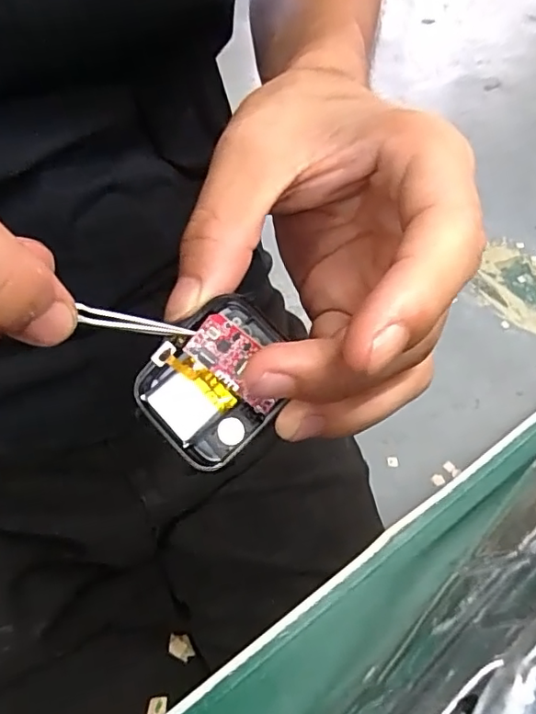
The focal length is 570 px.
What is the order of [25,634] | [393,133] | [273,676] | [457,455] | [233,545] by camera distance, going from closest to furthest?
1. [273,676]
2. [393,133]
3. [25,634]
4. [233,545]
5. [457,455]

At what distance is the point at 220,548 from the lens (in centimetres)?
34.6

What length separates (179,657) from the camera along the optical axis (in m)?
0.375

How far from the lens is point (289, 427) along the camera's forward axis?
15.0 centimetres

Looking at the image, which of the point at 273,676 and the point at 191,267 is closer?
the point at 273,676

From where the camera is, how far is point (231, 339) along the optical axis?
160 millimetres

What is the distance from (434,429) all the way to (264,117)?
33.00 inches

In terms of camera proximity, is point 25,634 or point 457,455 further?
point 457,455

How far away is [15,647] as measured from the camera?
0.277 meters

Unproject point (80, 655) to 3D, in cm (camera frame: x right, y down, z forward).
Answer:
(-10.6, 16.9, 32.4)

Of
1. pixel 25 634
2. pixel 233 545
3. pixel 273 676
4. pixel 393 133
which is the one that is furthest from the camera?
pixel 233 545

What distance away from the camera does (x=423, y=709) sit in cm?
9.7

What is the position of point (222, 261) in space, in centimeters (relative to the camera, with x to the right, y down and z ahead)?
(-1.3, -2.7, 16.3)

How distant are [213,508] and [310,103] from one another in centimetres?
24.5

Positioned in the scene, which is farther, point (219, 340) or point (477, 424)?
point (477, 424)

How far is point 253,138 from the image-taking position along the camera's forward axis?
0.562 ft

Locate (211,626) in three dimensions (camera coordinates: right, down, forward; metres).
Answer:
(-0.037, 0.176, 0.373)

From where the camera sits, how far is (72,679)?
317mm

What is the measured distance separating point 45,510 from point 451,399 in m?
0.807

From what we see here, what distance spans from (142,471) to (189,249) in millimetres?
193

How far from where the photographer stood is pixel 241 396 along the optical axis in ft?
0.524

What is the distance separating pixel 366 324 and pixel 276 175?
7.5 centimetres

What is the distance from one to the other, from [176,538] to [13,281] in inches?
10.44
